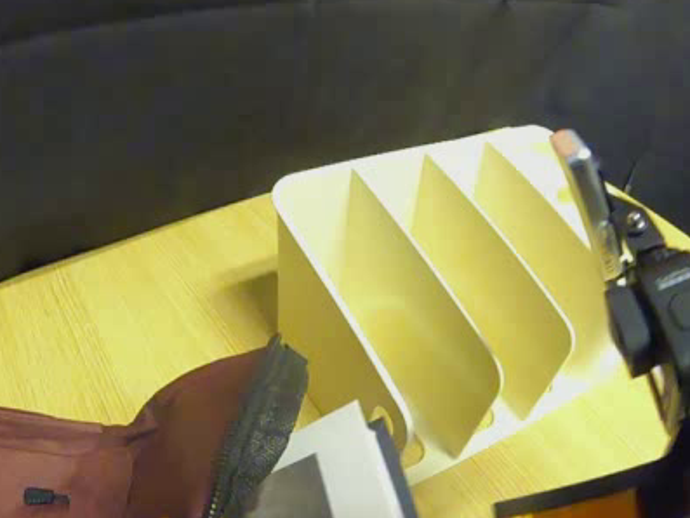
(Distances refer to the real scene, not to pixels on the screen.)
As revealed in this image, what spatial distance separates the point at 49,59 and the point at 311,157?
0.371 meters

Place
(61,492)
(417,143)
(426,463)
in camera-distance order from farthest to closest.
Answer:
(417,143), (426,463), (61,492)

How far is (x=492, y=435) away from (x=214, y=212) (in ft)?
1.473

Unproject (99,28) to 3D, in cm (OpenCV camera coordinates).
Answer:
(-19.2, -23.1, 40.5)

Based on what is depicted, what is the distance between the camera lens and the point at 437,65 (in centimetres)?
70.1

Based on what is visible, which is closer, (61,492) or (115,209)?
(61,492)

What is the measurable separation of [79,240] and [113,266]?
55 millimetres

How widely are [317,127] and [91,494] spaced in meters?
0.524

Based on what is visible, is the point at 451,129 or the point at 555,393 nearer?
the point at 555,393

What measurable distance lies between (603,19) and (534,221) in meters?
0.637

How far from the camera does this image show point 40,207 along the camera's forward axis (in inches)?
20.10

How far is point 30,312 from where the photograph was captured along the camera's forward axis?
0.538 metres

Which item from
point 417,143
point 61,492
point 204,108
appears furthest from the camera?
point 417,143

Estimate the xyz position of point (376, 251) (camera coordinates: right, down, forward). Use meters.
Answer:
(0.028, -0.008, 0.487)

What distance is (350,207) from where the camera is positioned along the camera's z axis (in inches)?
19.69

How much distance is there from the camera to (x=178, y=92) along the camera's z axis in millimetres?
510

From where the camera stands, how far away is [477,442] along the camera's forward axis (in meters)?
0.467

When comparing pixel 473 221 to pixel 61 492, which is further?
pixel 473 221

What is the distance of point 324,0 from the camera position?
0.521 metres

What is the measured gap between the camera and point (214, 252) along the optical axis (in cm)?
64.2

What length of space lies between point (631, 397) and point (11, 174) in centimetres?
68.7

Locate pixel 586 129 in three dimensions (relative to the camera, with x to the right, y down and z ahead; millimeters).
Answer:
(535, -313, 1094)

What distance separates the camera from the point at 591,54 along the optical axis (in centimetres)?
89.7
